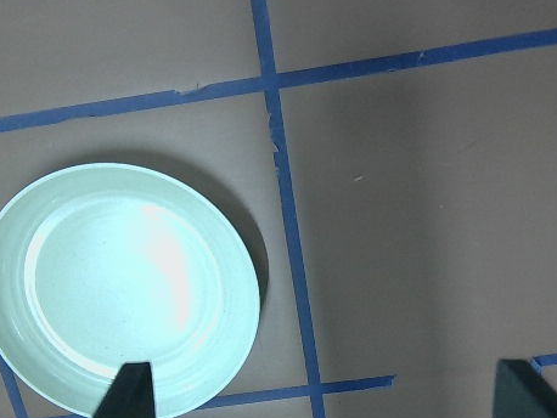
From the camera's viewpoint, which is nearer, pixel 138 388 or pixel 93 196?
pixel 138 388

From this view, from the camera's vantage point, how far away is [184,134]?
0.389 m

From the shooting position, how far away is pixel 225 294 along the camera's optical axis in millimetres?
405

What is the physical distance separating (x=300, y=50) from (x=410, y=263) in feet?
0.549

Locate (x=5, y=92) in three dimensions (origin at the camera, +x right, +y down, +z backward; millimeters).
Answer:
(-182, -77, -384)

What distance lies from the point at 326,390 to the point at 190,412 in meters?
0.110

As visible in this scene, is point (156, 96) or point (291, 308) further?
point (291, 308)

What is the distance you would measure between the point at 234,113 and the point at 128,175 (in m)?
0.081

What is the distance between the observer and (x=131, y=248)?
403 millimetres

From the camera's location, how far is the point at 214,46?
374 millimetres

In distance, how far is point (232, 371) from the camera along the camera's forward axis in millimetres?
409

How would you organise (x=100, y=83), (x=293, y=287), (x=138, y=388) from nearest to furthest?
(x=138, y=388) → (x=100, y=83) → (x=293, y=287)

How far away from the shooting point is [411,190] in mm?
396

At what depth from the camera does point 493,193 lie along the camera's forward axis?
1.296 feet

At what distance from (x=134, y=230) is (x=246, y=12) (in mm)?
164

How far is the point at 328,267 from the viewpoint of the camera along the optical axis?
16.23 inches

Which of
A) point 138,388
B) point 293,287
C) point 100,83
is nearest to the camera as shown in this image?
point 138,388

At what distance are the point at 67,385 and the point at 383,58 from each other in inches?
12.84

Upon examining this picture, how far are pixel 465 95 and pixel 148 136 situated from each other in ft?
0.698

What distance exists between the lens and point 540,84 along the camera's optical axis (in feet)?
1.232

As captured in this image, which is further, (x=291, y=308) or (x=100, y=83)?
(x=291, y=308)

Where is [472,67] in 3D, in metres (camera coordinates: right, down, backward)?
(0.126, -0.092, -0.373)

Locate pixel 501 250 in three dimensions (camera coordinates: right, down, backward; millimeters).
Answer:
(160, 30, -406)
